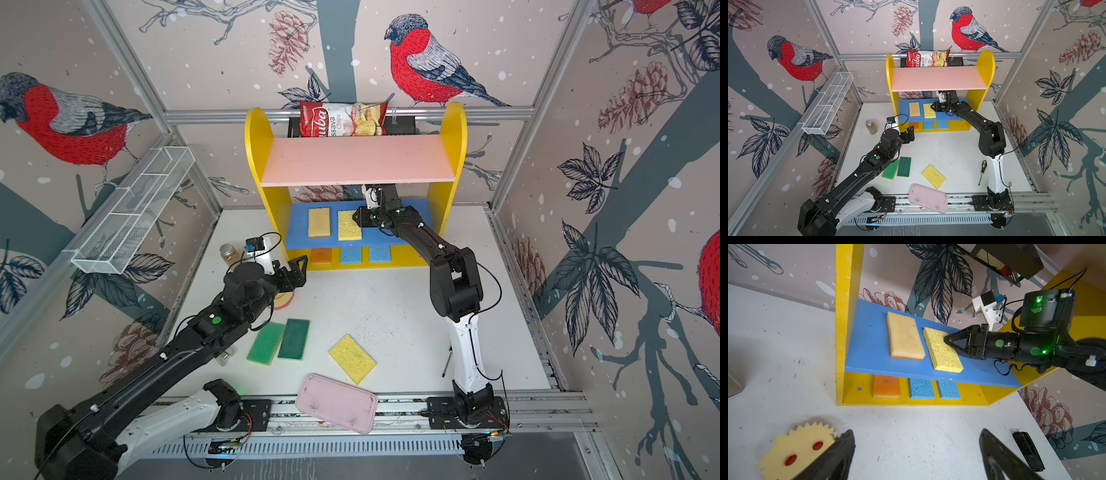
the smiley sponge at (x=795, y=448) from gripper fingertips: 0.24 metres
